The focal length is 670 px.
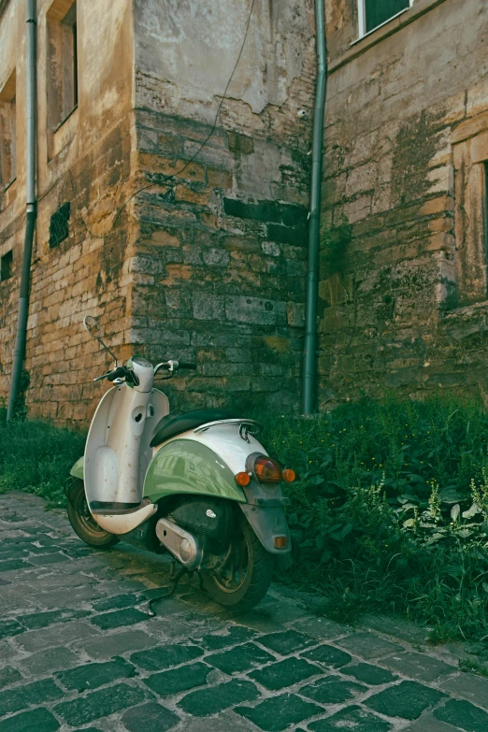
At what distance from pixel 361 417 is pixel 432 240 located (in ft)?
7.59

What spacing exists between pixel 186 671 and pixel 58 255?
7460 millimetres

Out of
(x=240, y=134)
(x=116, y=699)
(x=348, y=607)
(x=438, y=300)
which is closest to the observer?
(x=116, y=699)

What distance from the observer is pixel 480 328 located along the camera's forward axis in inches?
245

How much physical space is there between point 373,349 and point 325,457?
3.29 meters

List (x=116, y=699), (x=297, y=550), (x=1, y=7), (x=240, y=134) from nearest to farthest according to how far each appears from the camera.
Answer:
(x=116, y=699) < (x=297, y=550) < (x=240, y=134) < (x=1, y=7)

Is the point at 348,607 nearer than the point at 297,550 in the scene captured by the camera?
Yes

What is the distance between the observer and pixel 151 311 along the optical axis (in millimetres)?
6965

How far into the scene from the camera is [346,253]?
781 cm

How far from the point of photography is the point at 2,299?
37.8ft

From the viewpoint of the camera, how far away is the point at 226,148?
7641 millimetres

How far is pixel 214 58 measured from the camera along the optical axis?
7609 mm

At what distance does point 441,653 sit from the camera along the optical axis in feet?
8.56

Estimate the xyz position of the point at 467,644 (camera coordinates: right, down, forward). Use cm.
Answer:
(90, 112, 267)

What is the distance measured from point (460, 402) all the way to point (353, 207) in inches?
122

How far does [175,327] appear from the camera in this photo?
710cm

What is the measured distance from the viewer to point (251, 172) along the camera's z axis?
7.84 meters

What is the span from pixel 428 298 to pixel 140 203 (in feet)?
10.3

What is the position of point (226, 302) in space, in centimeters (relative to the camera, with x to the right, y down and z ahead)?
(-20, -72, 752)

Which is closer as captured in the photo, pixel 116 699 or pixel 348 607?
pixel 116 699

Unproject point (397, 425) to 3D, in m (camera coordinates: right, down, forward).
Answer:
(1.06, 0.41, 4.58)

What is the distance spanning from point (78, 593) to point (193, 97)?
5.77 metres

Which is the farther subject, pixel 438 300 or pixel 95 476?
pixel 438 300
